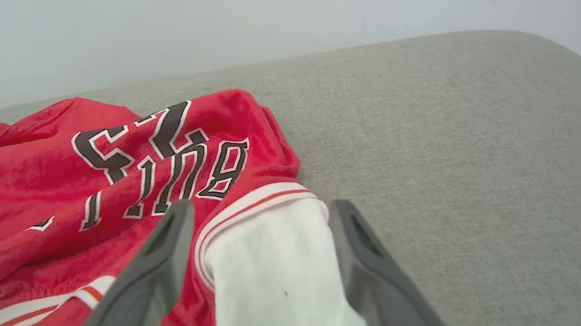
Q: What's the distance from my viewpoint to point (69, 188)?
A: 10.1 inches from the camera.
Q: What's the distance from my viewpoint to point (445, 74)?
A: 13.7 inches from the camera.
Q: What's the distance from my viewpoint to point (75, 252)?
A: 7.9 inches from the camera.
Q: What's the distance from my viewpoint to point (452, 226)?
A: 8.4 inches from the camera.
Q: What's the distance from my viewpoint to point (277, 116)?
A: 12.4 inches from the camera.
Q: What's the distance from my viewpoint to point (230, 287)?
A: 5.5 inches from the camera.
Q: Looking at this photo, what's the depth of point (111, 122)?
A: Around 11.5 inches.
